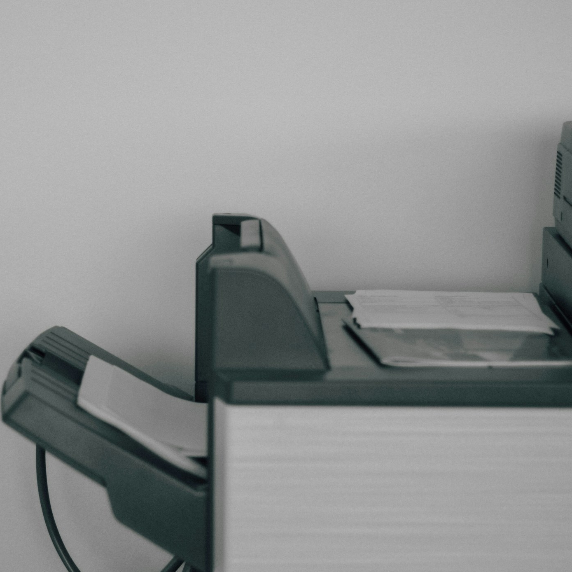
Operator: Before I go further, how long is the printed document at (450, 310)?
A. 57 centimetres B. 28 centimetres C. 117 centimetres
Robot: B
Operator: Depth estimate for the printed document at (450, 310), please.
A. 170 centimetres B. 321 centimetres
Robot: A
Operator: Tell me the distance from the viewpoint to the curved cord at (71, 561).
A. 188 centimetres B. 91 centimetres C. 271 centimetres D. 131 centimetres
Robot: A
